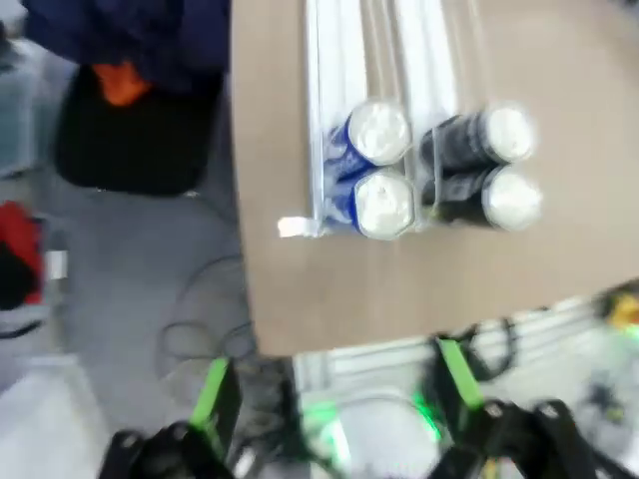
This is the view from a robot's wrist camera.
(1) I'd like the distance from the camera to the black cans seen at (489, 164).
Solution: roughly 28.3 centimeters
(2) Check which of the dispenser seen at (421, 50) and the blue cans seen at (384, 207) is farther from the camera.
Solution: the dispenser
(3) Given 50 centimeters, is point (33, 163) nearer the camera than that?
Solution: no
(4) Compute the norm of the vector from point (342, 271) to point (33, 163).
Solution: roughly 132.4 centimeters
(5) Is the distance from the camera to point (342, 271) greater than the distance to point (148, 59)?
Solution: no
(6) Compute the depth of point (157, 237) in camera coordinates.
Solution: roughly 121.8 centimeters
